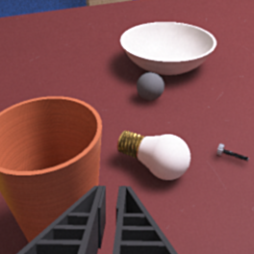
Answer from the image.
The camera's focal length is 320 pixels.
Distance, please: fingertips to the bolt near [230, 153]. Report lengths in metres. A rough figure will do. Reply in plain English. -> The bolt near [230, 153] lies roughly 0.26 m from the fingertips.
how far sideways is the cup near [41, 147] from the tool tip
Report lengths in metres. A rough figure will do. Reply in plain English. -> The side-to-side move that centers the gripper on the cup near [41, 147] is 0.08 m left.
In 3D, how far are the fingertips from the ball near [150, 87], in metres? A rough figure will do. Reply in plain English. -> From the fingertips, the distance to the ball near [150, 87] comes to 0.32 m.
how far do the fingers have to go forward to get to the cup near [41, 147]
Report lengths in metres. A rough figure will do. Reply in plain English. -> To be level with the cup near [41, 147], the gripper must still advance 0.15 m.
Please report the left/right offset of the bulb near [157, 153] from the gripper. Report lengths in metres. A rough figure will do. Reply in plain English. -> The left-right offset of the bulb near [157, 153] with respect to the end effector is 0.03 m right.
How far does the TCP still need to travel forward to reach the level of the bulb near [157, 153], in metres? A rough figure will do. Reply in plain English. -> Projected onto the approach axis, the distance from the fingertips to the bulb near [157, 153] comes to 0.19 m.
